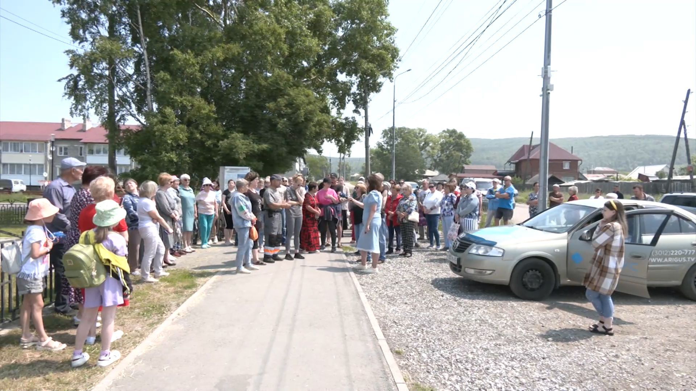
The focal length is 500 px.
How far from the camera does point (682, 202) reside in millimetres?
14531

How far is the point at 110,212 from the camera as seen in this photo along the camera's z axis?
4703 millimetres

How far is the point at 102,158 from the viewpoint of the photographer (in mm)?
76375

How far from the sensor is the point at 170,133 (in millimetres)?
21656

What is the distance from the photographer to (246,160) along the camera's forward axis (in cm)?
2352

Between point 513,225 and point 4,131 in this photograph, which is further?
point 4,131

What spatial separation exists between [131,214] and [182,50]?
16.8 meters

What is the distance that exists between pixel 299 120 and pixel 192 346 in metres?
19.6

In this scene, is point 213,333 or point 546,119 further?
point 546,119

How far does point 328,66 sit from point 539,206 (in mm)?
19150

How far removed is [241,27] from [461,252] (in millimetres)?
18913

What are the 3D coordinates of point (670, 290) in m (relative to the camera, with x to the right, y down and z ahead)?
(5.99, 1.77, 9.20)

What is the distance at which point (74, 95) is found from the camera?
21953 millimetres

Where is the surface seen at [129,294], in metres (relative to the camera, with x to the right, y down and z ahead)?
(-2.25, 1.02, 5.11)

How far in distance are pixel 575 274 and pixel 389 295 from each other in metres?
3.10

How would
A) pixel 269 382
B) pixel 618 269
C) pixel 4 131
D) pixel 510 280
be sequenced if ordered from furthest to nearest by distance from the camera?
1. pixel 4 131
2. pixel 510 280
3. pixel 618 269
4. pixel 269 382

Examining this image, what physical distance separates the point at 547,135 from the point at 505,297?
6857 millimetres

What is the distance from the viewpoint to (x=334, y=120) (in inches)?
1175

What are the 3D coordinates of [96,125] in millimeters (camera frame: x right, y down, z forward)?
(-40426, -11322, 79688)

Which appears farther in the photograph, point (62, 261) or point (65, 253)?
point (62, 261)

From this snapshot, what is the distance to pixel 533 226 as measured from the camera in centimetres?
914

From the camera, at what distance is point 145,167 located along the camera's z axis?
22375 mm

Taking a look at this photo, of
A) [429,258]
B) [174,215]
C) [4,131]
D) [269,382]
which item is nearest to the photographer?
[269,382]
